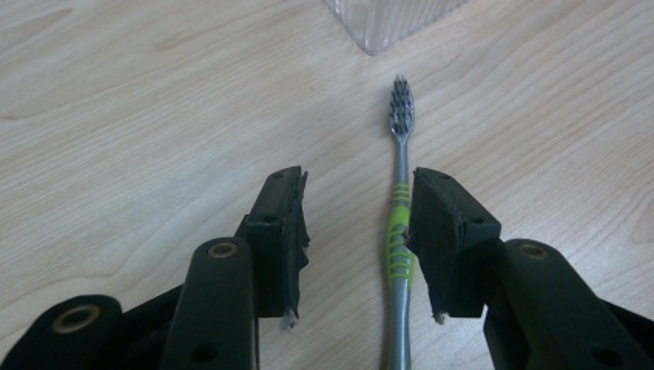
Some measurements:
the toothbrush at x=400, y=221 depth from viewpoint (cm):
15.8
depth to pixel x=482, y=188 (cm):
17.2
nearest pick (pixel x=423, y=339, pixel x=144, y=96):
pixel x=423, y=339
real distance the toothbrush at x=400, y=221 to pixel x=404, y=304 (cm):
3.8
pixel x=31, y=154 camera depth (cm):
18.0
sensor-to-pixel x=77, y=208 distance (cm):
17.2
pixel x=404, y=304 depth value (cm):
15.1
